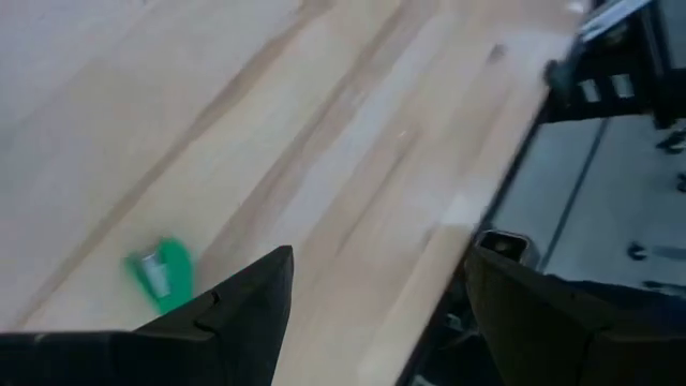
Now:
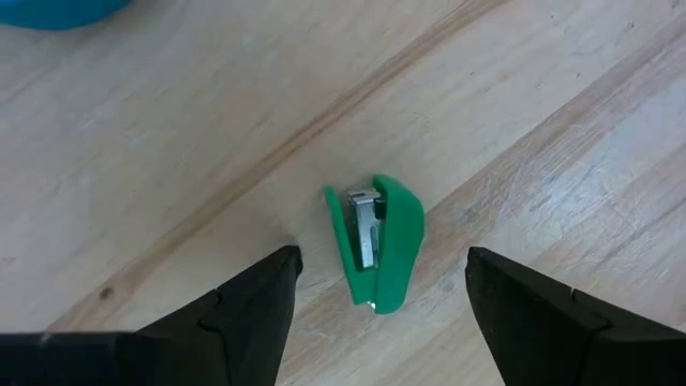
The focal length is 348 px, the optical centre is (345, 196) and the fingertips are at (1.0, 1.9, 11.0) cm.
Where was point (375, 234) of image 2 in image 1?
[165, 273]
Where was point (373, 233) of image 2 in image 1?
[163, 273]
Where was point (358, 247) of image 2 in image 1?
[152, 285]
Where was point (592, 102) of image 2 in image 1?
[286, 163]
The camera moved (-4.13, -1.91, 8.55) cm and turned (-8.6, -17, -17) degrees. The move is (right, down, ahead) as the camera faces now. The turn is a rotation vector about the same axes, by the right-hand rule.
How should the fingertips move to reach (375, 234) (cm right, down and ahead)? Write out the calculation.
In image 1: (165, 273)
Lens distortion: small
Corrected for the turn = (165, 273) rotated by (8.6, 17, 17) degrees = (276, 180)
Shift in x = 276 - 375 = -99 px
Pixels from centre = 276 - 345 = -69 px
Depth = (focal length * move right - pixels from centre * move ahead) / shift = (348 * (-4.13) - (-69) * 8.55) / (-99) = (-1437.24 - (-589.95)) / (-99) = -847.29 / (-99) = 8.6 cm
Right of the camera = (x - centre x) * depth / focal length = (375 - 345) * 8.6 / 348 = 0.7 cm
Down from the camera = (y - centre y) * depth / focal length = (234 - 196) * 8.6 / 348 = 0.9 cm
From the fingertips = (right, down, depth) - fingertips = (0.7, 0.9, 8.6) - (1.0, 1.9, 11.0) = (-0.3, -1.0, -2.4) cm
Would the fingertips close on that exact spot? maybe
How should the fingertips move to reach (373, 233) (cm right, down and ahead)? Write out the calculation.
In image 1: (163, 273)
Lens distortion: small
Corrected for the turn = (163, 273) rotated by (8.6, 17, 17) degrees = (275, 179)
Shift in x = 275 - 373 = -98 px
Pixels from centre = 275 - 345 = -70 px
Depth = (focal length * move right - pixels from centre * move ahead) / shift = (348 * (-4.13) - (-70) * 8.55) / (-98) = (-1437.24 - (-598.5)) / (-98) = -838.74 / (-98) = 8.6 cm
Right of the camera = (x - centre x) * depth / focal length = (373 - 345) * 8.6 / 348 = 0.7 cm
Down from the camera = (y - centre y) * depth / focal length = (233 - 196) * 8.6 / 348 = 0.9 cm
From the fingertips = (right, down, depth) - fingertips = (0.7, 0.9, 8.6) - (1.0, 1.9, 11.0) = (-0.3, -1.0, -2.4) cm
Would the fingertips close on that exact spot? maybe
